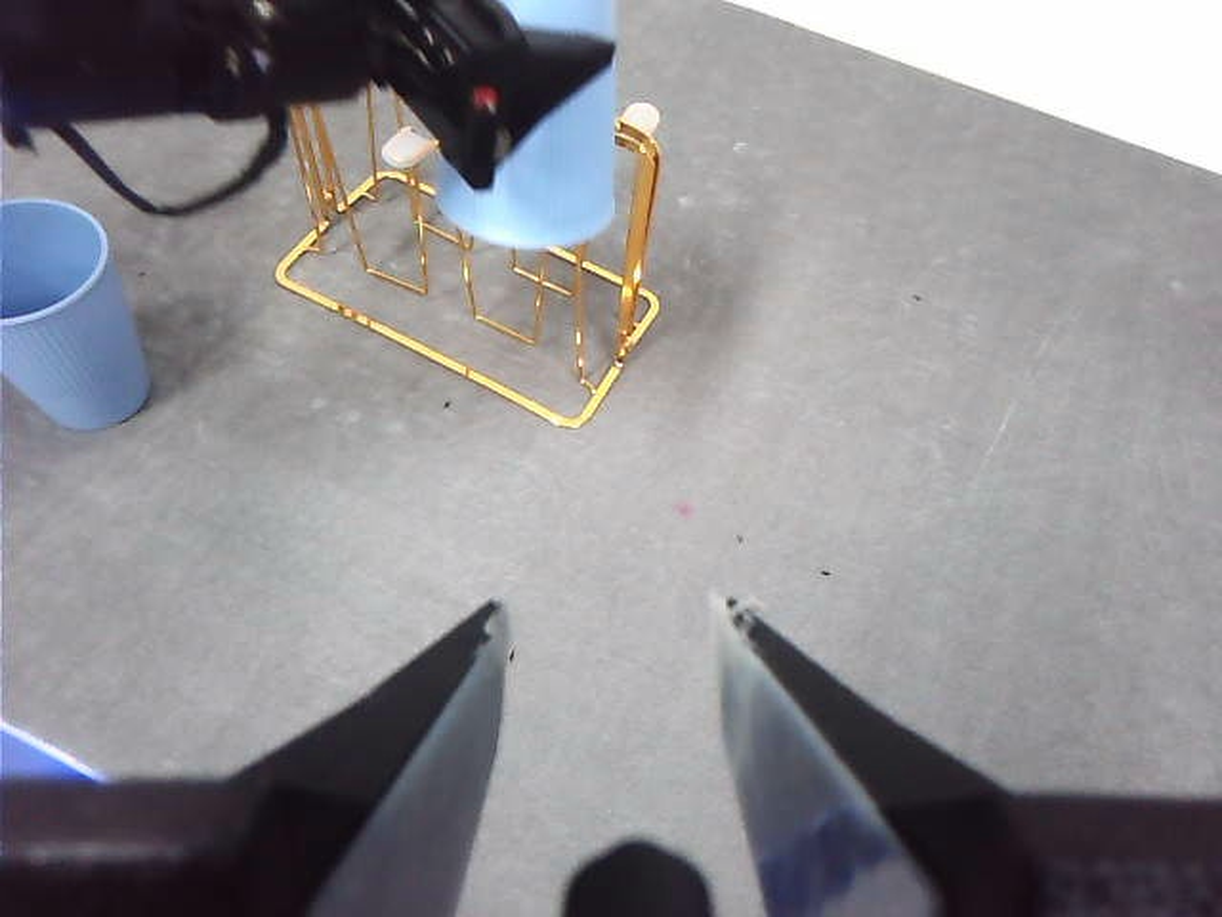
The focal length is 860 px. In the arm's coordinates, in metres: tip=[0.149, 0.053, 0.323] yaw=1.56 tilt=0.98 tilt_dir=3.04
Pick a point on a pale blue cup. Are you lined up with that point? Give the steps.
Pale blue cup: pixel (548, 195)
Going straight down, the gripper lands at: (515, 905)
Offset right in the image ≈ -0.017 m, after correcting for the viewing angle (in raw pixels, the point is right of the landing spot)
Offset up in the image ≈ 0.259 m
Image right, in the arm's axes = (cos(yaw), sin(yaw)) = (cos(1.56), sin(1.56)) = (0.011, 1.000)
Image up, in the arm's axes = (-sin(yaw), cos(yaw)) = (-1.000, 0.011)
Move = offset right * image right + offset up * image up = -0.017 * (0.011, 1.000) + 0.259 * (-1.000, 0.011) = (-0.259, -0.014) m
Target = tip + move = (0.149, 0.053) + (-0.259, -0.014) = (-0.110, 0.039) m
Distance to move = sqrt((-0.259)^2 + (-0.014)^2) = 0.259 m
Lined up (within 0.02 m)? 0.259 >= 0.02, so no
